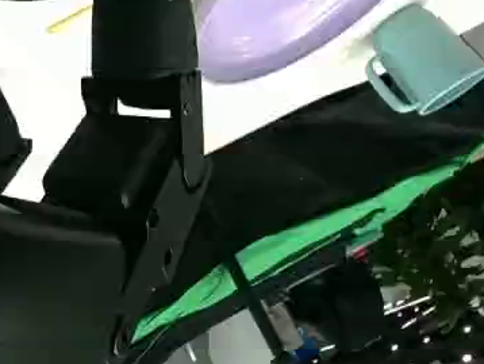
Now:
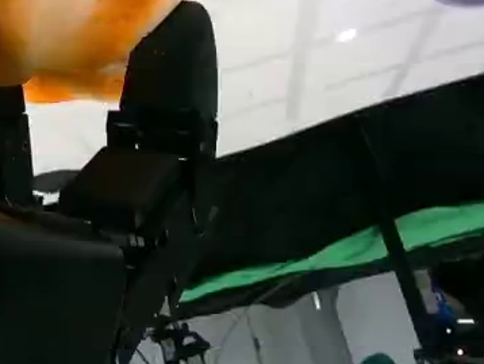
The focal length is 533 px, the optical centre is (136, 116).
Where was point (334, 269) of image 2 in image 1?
[196, 313]
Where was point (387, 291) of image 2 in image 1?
[249, 328]
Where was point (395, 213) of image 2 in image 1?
[234, 248]
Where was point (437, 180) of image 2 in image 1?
[261, 215]
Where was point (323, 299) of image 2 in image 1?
[197, 350]
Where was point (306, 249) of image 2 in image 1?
[169, 296]
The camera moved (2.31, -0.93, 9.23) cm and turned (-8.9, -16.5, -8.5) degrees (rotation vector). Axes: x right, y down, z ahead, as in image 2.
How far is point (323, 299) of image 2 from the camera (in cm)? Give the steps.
In image 1: (197, 350)
Lens distortion: small
With the camera's turn undone = (197, 350) rotated by (8.9, 16.5, 8.5) degrees = (323, 286)
Disparity in y = 286 - 299 = -13 px
Pixels from centre = 286 - 116 = 170 px
Depth = (focal length · move down - pixels from centre · move ahead) / disparity = (533 · (-0.93) - 170 · 9.23) / (-13) = (-495.69 - 1569.1) / (-13) = -2064.79 / (-13) = 158.8 cm
